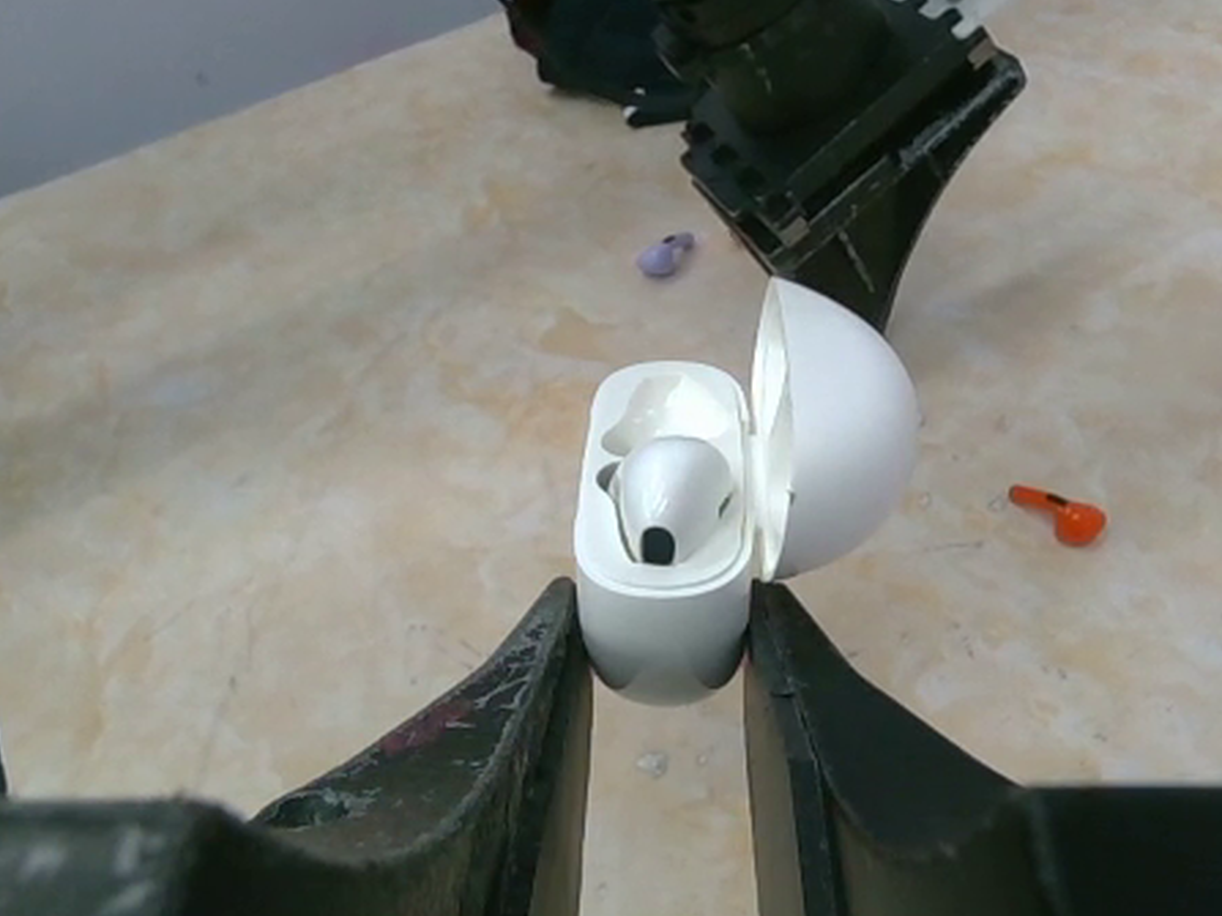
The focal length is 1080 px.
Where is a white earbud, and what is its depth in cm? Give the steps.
Location: (673, 482)
Edges: (625, 540), (715, 450)
Size in the image = √((715 - 625)² + (540 - 450)²) = 127 px
Physical size ≈ 1.5 cm
Depth = focal length · physical size / size in the image = 1080 · 1.5 / 127 = 12.8 cm
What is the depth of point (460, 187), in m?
0.542
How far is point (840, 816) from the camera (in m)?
0.073
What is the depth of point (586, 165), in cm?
54.4
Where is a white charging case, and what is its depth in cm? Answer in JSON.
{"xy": [821, 441], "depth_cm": 11.2}
